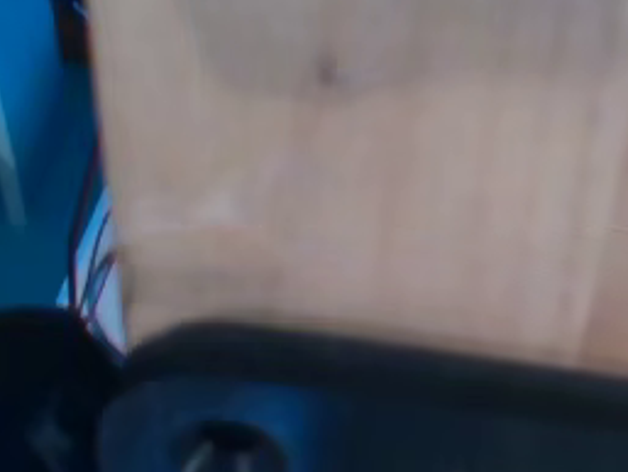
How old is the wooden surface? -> The photo doesn't show how old it is, so I can't tell.
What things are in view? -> A light wooden surface, some thin dark cables, a blue area at the left, and dark gripper parts along the bottom.
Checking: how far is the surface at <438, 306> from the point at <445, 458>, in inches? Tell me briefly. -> It's about 0.6 in.
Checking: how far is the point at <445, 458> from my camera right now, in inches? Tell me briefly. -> Roughly 5.2 in from the viewpoint.
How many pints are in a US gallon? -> 8 pints
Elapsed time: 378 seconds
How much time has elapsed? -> 378 seconds
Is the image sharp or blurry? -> Blurry
